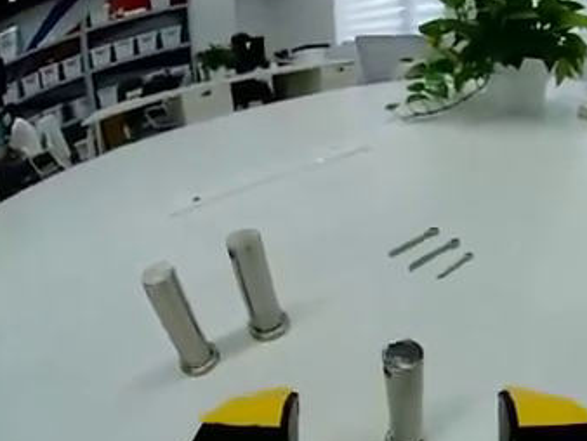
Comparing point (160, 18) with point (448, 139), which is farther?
point (160, 18)

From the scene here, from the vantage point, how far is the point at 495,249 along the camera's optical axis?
0.249 metres

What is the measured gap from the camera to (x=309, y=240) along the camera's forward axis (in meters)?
0.309

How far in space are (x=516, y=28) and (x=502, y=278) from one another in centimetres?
59.1

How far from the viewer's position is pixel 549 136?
502mm

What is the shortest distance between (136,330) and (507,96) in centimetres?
75.7

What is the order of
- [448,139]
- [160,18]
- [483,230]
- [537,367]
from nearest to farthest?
[537,367] → [483,230] → [448,139] → [160,18]

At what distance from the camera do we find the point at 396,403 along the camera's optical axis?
11.5 cm

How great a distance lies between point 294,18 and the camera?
15.698ft

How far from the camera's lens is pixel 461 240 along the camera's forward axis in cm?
26.9

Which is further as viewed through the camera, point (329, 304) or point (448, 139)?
point (448, 139)

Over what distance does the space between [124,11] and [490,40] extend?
5146mm

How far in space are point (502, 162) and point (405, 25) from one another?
328.3 cm

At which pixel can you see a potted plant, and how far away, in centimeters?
(516,19), 52.9 centimeters

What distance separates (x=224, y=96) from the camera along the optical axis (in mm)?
2709

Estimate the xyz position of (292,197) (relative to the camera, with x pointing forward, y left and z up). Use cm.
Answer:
(39.6, 0.1, 2.5)

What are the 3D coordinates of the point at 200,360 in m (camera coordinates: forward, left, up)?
(0.196, 0.056, -0.077)

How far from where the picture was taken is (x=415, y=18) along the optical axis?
290.7 centimetres
